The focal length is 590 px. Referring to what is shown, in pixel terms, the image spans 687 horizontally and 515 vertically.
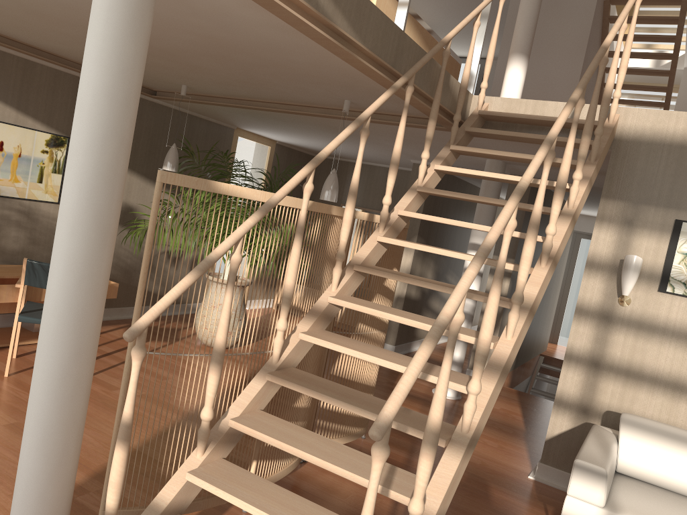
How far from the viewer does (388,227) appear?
347 cm

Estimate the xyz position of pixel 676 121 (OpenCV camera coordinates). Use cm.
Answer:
(221, -90, 394)

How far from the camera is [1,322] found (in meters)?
5.36

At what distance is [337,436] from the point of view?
3.92 m

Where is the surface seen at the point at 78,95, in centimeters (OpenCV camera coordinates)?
(-91, -55, 204)

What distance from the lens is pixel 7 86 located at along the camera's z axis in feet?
16.3

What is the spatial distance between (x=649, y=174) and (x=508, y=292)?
114 inches

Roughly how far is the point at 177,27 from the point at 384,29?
120cm

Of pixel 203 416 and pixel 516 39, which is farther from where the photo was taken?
pixel 516 39

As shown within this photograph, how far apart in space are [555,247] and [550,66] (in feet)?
18.4

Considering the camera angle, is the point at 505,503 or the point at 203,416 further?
the point at 505,503

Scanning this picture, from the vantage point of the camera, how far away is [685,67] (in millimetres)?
9976

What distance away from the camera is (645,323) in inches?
157

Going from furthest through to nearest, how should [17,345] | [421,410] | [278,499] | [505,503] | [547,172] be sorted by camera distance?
[421,410] > [17,345] > [505,503] > [547,172] > [278,499]

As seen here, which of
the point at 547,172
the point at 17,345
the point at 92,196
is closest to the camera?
the point at 92,196

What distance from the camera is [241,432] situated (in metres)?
2.59

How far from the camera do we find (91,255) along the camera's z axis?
2.06m

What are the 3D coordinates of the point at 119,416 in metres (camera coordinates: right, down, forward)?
(-0.96, 0.68, 2.54)

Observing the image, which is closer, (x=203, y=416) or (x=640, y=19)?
(x=203, y=416)

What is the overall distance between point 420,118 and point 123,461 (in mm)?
3526

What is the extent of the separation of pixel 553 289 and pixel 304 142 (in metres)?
4.60

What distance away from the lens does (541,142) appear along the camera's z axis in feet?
13.4

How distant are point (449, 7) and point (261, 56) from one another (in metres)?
6.59
